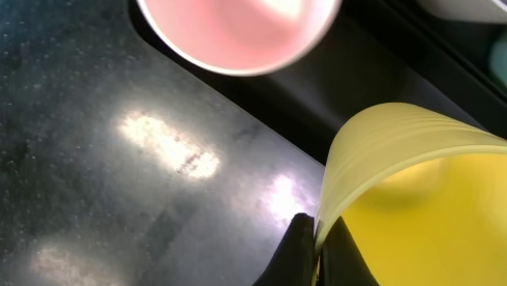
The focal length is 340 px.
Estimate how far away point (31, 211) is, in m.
0.213
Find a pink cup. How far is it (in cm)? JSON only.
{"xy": [240, 1], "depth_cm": 18.9}
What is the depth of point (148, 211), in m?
0.219
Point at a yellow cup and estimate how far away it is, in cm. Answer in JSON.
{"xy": [486, 230], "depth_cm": 12.5}
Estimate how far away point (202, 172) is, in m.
0.217
